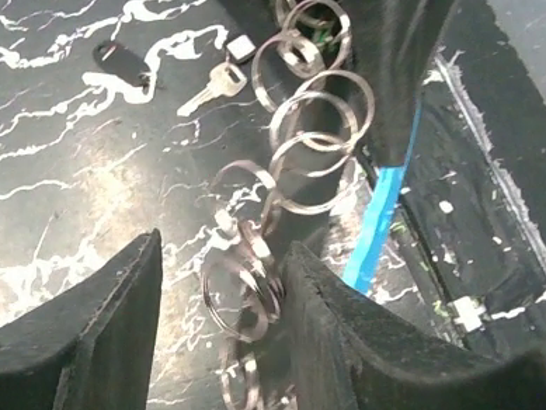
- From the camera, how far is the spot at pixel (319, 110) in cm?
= 15.4
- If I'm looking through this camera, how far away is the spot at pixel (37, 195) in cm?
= 36.6
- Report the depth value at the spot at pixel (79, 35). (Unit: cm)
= 38.8
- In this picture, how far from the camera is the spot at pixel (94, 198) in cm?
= 36.7
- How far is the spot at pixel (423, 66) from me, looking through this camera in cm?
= 18.1
